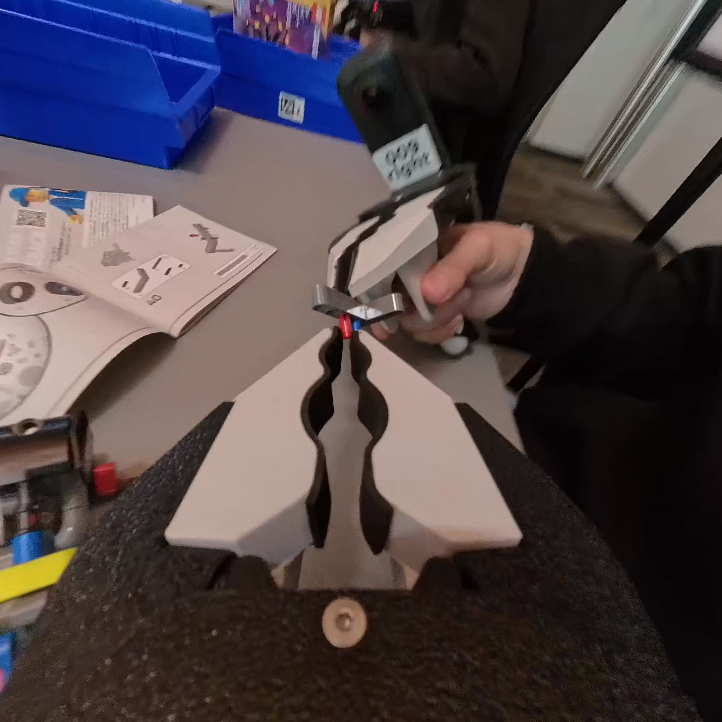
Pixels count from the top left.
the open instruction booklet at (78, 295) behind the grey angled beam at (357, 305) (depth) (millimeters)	67
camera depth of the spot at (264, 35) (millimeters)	557
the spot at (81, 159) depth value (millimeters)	357
